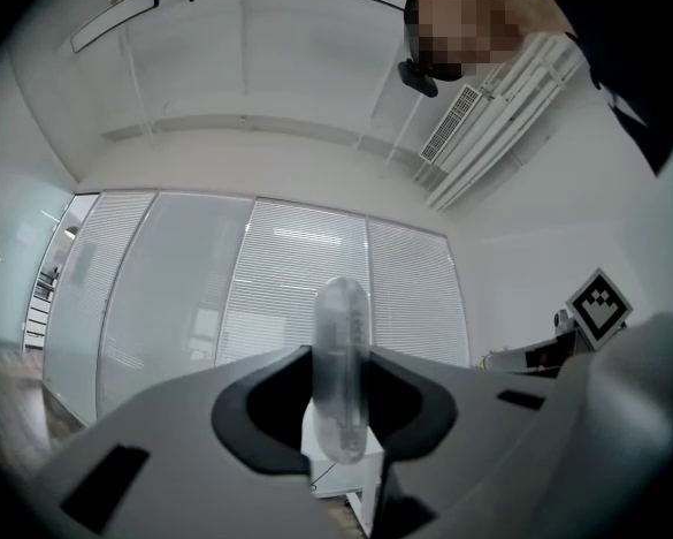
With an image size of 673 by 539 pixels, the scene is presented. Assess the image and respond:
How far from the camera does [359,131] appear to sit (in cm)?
163.5

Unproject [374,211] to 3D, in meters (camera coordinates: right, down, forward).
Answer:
(0.373, -0.566, 1.620)

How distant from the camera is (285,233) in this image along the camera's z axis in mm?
1313

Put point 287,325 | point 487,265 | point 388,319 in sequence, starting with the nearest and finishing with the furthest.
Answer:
1. point 287,325
2. point 388,319
3. point 487,265

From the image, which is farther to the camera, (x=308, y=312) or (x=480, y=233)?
(x=480, y=233)

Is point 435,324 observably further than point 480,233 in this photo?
No

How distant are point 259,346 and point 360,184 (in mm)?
1727

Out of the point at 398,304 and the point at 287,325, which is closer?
the point at 287,325

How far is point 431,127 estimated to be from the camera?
148.0 centimetres

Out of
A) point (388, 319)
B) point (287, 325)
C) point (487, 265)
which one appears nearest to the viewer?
point (287, 325)

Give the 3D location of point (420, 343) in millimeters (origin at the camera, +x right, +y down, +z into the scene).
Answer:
(683, 605, 1280)

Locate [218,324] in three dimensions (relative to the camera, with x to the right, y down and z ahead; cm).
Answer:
(-75.4, 35.6, 95.0)

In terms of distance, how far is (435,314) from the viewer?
1.412m

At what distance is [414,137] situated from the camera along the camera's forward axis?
64.16 inches

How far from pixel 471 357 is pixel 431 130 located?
8.016 feet

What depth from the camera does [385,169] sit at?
5.782 ft

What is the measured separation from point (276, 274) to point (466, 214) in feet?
7.563

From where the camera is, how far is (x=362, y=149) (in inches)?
76.00

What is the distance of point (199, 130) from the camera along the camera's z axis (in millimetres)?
1460

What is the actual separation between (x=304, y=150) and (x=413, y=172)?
58.82 inches

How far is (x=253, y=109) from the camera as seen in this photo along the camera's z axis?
1.333 m

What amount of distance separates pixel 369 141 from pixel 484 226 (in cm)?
169.9

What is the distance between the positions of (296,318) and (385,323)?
66.7cm
